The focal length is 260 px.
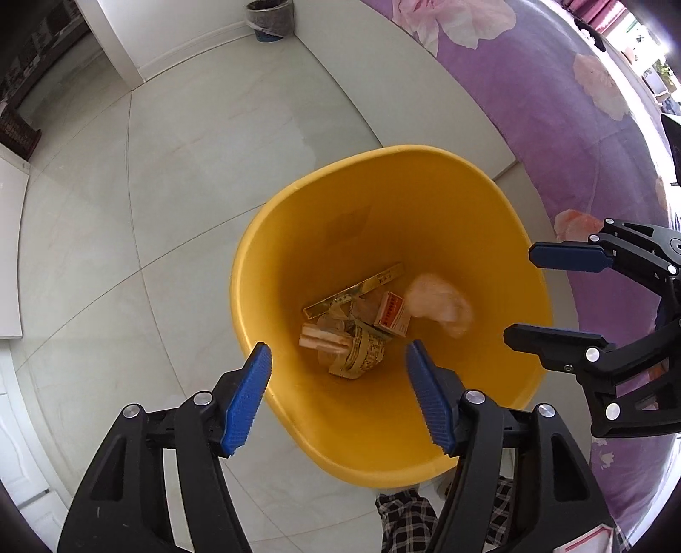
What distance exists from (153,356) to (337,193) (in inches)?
22.03

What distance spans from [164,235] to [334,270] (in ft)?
1.464

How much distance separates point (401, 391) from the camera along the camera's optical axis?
0.885 feet

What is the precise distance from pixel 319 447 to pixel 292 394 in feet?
0.148

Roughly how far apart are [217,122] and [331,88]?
329mm

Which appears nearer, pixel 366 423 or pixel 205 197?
pixel 366 423

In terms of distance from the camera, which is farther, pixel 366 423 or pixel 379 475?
pixel 366 423

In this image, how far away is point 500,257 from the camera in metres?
0.189

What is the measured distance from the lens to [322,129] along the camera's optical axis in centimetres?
57.1

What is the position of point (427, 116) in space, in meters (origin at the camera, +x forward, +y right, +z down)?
(0.372, 0.153, -0.286)

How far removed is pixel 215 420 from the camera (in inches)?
2.68

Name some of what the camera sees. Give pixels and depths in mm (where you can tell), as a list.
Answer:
- long gold strip (355, 293): 358 mm
- small orange-printed box (392, 317): 341 mm
- creased yellowish wrapper (362, 355): 319 mm
- yellow bin (340, 430): 184 mm
- dark lined wastebasket (270, 18)
- pale tiled floor (191, 179): 526 mm

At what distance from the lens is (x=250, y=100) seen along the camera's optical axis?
570 mm

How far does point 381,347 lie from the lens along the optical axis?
331mm

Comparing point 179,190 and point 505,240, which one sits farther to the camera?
point 179,190

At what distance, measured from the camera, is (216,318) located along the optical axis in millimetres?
492

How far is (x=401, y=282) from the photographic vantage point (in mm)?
373

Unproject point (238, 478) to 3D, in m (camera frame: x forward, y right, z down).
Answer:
(0.442, -0.235, 0.458)
